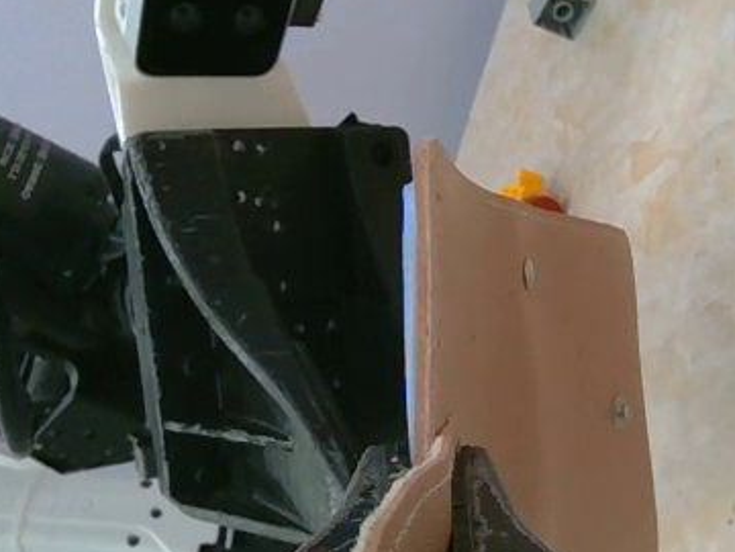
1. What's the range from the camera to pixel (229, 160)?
roughly 0.244 m
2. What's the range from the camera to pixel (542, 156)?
roughly 0.606 m
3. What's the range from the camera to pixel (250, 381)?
roughly 0.231 m
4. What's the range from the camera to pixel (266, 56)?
roughly 0.263 m
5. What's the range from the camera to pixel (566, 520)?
roughly 0.166 m
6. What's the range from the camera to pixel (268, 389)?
roughly 0.211 m
